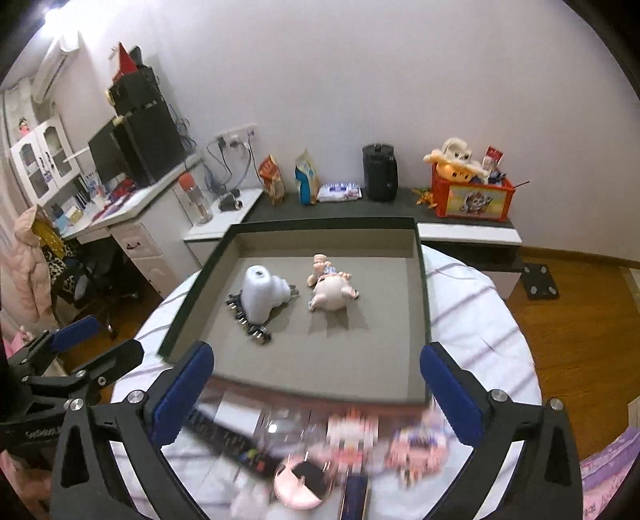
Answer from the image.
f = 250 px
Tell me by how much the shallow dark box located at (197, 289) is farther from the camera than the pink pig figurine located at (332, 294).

Approximately 4.4 centimeters.

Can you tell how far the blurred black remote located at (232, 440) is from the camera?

Approximately 18.8 centimeters.

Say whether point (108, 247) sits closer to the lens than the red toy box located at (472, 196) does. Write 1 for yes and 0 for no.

0

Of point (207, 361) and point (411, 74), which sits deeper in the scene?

Point (411, 74).

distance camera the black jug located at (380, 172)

Approximately 87.8 centimeters.

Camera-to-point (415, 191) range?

Approximately 100.6 centimeters.

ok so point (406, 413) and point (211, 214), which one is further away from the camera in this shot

Point (211, 214).

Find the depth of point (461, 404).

Approximately 6.7 centimeters.

